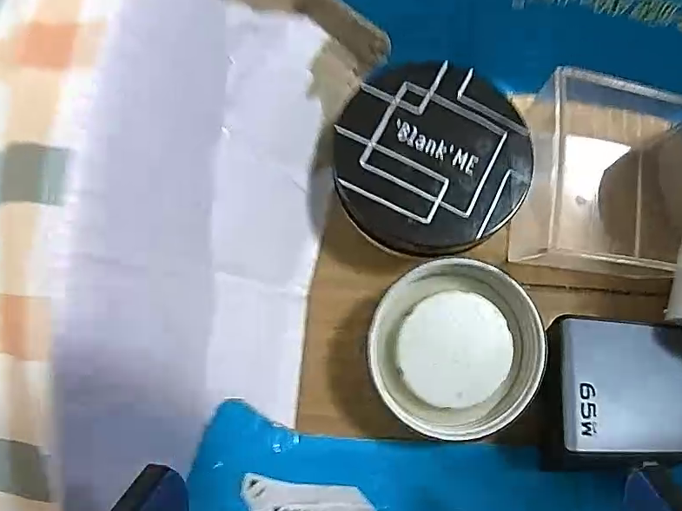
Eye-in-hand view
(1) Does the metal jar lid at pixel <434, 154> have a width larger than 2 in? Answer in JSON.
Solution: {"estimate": true}
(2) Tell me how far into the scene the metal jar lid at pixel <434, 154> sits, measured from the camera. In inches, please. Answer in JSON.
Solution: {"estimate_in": 7.2}
